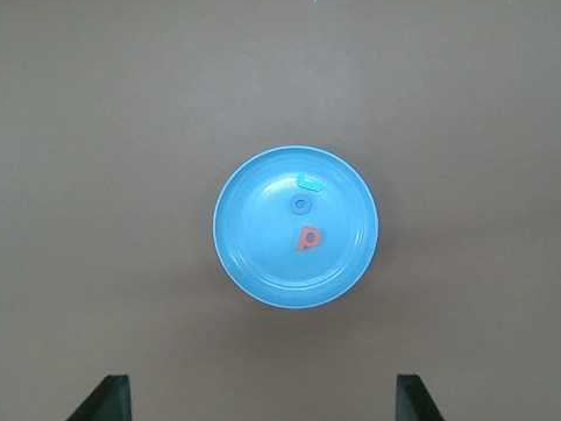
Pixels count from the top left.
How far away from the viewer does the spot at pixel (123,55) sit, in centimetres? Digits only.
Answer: 54.6
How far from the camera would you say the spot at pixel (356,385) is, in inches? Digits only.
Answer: 23.0
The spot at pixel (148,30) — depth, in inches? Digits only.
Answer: 21.3
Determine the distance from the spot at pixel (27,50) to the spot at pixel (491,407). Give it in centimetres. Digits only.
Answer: 74.1
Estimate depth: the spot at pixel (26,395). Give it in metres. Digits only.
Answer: 0.600
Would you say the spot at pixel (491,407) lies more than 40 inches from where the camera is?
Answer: nope
